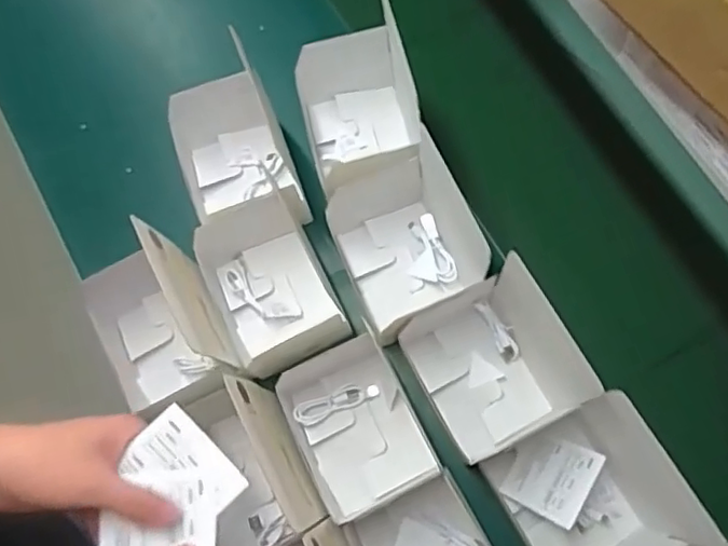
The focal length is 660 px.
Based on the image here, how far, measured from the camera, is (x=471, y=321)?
71.2 centimetres

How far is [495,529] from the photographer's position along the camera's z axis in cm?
67.1

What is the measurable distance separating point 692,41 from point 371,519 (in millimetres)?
528

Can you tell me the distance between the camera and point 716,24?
26.0 centimetres

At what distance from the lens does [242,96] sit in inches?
29.43

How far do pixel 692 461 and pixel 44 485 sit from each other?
0.53 metres

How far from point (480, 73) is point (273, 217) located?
26.3 centimetres

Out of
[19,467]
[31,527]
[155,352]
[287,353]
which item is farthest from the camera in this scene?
[155,352]

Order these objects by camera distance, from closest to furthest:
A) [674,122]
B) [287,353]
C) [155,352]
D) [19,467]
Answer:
[674,122] → [19,467] → [287,353] → [155,352]

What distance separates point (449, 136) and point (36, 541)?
1.551 feet

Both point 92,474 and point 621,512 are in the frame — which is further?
point 621,512

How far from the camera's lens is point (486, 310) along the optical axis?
69.3cm

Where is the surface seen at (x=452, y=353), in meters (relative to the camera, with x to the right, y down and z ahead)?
(0.097, 0.088, 0.715)

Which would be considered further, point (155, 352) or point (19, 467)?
point (155, 352)

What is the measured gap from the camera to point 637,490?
61.0 centimetres

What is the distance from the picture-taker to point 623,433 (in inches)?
24.25

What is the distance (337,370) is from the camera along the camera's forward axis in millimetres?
721

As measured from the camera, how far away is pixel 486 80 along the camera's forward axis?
2.219 ft

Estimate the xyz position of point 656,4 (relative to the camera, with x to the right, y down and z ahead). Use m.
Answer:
(0.131, -0.120, 0.289)

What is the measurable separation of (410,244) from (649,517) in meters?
0.37

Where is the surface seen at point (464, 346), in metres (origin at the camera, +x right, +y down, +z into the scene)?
(0.110, 0.081, 0.714)

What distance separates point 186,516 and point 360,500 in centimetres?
24.8

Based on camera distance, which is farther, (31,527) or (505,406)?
(505,406)
